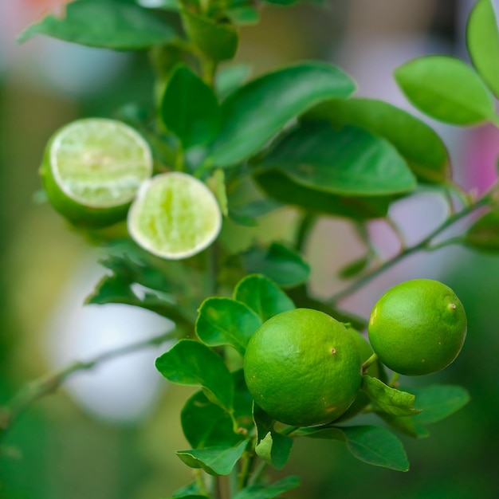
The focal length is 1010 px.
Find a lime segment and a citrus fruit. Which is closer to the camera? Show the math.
Lime segment: pixel (174, 216), depth ~ 40.7 cm
Citrus fruit: pixel (303, 367), depth ~ 31.9 cm
Depths: 31.9 < 40.7
Closer to the camera: citrus fruit
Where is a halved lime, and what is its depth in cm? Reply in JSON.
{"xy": [95, 170], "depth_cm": 42.0}
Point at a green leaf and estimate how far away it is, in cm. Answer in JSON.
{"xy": [339, 162], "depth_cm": 42.8}
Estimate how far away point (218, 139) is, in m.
0.430
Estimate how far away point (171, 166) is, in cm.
44.7
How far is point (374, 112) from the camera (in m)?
0.438
